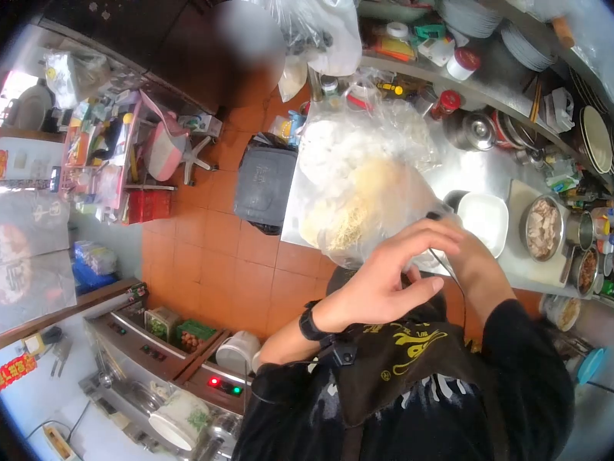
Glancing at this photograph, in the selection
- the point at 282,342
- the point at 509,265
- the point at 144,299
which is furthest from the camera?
the point at 144,299

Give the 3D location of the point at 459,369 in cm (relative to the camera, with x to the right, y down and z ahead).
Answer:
(16.4, 15.4, 18.5)

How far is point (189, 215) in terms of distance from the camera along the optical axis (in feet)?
5.751

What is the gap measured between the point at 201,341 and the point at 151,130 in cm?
167.4

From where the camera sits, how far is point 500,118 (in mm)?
502

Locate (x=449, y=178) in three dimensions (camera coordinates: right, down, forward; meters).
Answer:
(0.469, -0.174, 0.663)

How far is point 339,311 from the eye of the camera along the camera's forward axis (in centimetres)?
24.6

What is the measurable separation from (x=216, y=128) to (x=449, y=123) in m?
1.488

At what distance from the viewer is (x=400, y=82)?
0.596 meters

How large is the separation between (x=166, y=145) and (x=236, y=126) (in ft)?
1.808

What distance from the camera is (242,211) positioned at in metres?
1.090

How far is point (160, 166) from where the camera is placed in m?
1.251

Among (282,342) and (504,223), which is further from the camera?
(504,223)

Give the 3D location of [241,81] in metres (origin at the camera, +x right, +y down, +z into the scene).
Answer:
(-0.517, -1.123, 1.478)

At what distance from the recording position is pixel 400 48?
0.370 m

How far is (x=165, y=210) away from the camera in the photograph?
1.659 m

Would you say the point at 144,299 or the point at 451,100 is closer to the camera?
the point at 451,100

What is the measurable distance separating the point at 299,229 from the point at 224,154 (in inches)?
47.49

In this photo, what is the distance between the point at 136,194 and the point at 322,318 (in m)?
1.703

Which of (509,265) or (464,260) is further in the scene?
(509,265)

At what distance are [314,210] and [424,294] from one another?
496 millimetres

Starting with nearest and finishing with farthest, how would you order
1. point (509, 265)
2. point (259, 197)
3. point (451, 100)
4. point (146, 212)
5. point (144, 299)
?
point (451, 100) → point (509, 265) → point (259, 197) → point (146, 212) → point (144, 299)

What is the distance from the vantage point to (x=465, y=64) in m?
0.308
